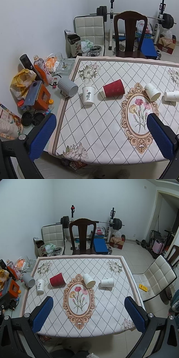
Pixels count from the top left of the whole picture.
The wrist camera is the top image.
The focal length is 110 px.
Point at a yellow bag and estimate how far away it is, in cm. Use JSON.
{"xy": [22, 80], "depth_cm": 50.7}
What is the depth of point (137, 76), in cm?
69.2
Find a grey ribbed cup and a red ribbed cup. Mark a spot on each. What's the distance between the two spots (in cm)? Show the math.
Grey ribbed cup: pixel (68, 87), depth ≈ 57.3 cm
Red ribbed cup: pixel (113, 88), depth ≈ 56.3 cm
Offset across the image ≈ 24.2 cm
Depth offset = 57.3 − 56.3 = 1.0 cm
Total distance = √(offset across the image² + depth offset²) = √(24.2² + 1.0²) = 24.2 cm
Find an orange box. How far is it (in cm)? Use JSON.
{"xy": [41, 97], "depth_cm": 52.1}
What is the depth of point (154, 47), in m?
2.08
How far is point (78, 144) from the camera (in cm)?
45.0
